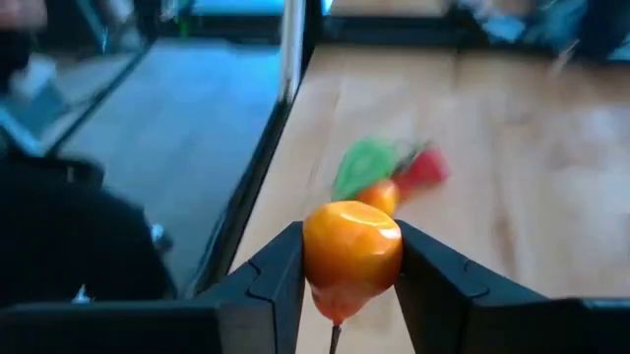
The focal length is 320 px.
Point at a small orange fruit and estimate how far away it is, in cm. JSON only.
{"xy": [352, 237], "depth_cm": 8.7}
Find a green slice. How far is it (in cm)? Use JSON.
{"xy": [368, 162], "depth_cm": 28.1}
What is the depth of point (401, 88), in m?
0.377
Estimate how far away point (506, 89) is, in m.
0.362
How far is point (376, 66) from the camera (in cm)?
40.7
